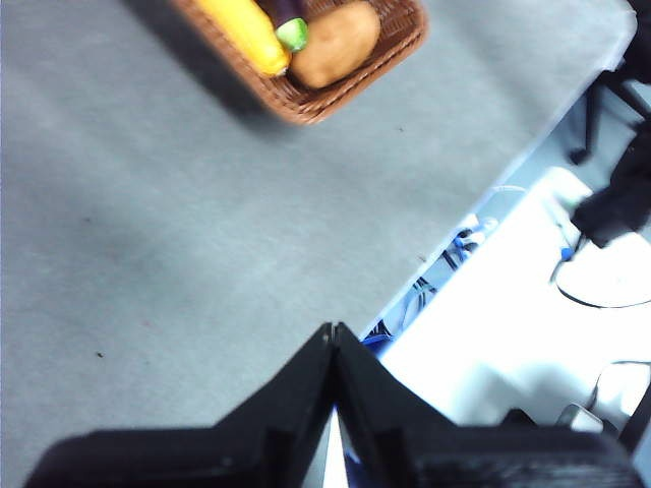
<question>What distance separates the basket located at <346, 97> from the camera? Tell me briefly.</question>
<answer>Somewhere near 0.467 metres.</answer>
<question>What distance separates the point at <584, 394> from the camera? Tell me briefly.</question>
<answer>Somewhere near 0.489 metres.</answer>
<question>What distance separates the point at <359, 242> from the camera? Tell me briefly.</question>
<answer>Somewhere near 0.487 metres.</answer>
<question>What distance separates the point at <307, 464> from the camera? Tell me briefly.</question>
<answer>Somewhere near 0.092 metres.</answer>
